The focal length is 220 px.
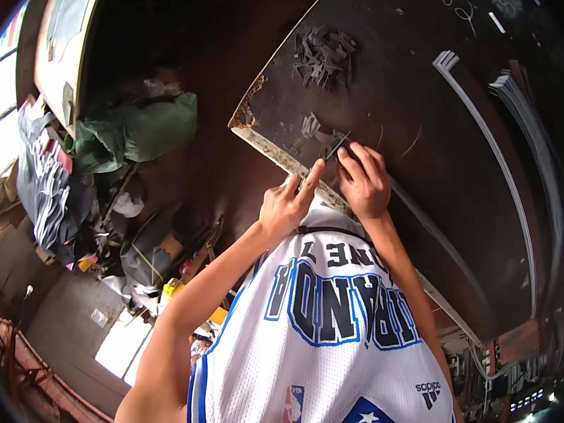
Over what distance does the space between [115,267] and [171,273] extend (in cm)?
154.2

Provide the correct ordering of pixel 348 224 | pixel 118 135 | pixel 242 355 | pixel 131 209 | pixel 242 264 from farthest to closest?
pixel 131 209
pixel 118 135
pixel 348 224
pixel 242 264
pixel 242 355

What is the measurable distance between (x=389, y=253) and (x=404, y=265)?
3.8 centimetres

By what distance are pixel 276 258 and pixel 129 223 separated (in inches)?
116.87

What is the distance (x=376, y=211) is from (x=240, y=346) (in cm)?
28.5

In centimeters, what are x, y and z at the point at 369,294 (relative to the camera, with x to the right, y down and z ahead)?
(10.0, 9.5, 22.2)

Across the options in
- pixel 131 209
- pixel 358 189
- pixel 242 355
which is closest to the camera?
pixel 242 355

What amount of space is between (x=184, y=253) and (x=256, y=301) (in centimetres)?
155.0

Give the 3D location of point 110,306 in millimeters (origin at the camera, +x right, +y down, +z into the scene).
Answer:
(-2455, 1352, 2146)

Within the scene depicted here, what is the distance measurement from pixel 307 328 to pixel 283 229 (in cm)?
19.4

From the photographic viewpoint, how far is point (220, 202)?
179.7cm

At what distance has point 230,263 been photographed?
1.144 ft

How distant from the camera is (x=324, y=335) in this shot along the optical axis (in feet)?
0.622

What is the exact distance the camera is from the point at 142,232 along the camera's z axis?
1501 millimetres

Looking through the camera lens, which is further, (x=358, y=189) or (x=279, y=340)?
(x=358, y=189)

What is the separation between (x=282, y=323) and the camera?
0.186 metres

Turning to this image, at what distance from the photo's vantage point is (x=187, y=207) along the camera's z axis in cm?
188.7

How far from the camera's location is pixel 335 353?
163mm

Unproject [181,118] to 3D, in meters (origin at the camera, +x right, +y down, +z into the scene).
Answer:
(-0.582, -0.539, 1.080)

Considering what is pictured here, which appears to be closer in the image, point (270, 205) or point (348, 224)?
point (270, 205)

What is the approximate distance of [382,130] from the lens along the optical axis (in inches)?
12.76

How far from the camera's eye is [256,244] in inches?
14.65

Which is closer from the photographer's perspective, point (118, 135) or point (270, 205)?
point (270, 205)
